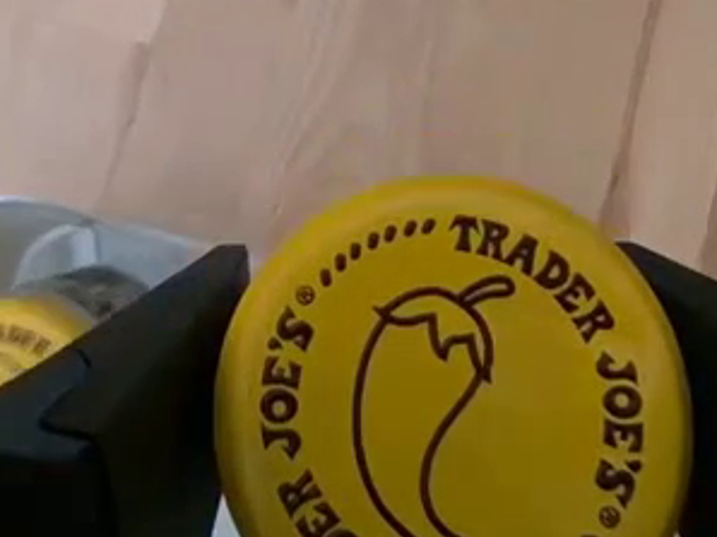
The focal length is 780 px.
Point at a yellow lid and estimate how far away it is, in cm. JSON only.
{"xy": [451, 408], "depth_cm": 7.5}
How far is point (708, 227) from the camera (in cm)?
32.2
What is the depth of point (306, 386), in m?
0.076
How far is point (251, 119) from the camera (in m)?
0.294
